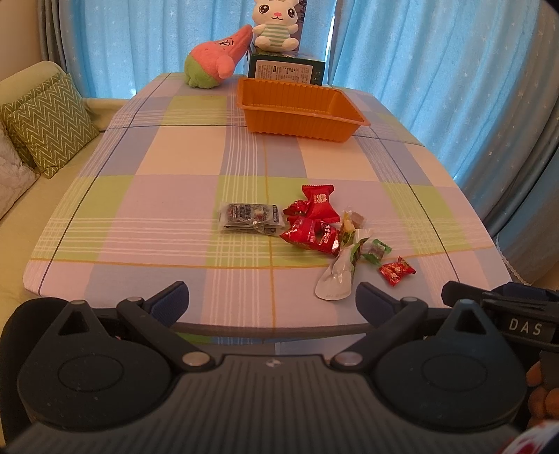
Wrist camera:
Figure out the depth difference between the spot at pixel (333,201) and the closer spot at pixel (334,297)
Answer: Around 12.6 centimeters.
Given the spot at pixel (262,229) and the spot at pixel (183,408), return the one closer to the camera.
Answer: The spot at pixel (183,408).
Estimate the true distance between the spot at pixel (262,229) and the spot at pixel (333,201).
Answer: Around 14.0 centimeters.
How far does the spot at pixel (433,272) lie from the point of view of this shot?
Answer: Around 33.2 centimeters.
Guess how far the spot at pixel (390,124) is from the lens.
Answer: Around 68.0 centimeters.
What's the depth to the spot at pixel (296,263)?
Answer: Around 32.1 centimeters.
Let me check the distance from the spot at pixel (334,297) to the spot at pixel (433,272).
Answer: Around 17.7 centimeters.
Can you measure the spot at pixel (390,124) to the spot at pixel (296,263)?
Answer: Around 58.9 centimeters.
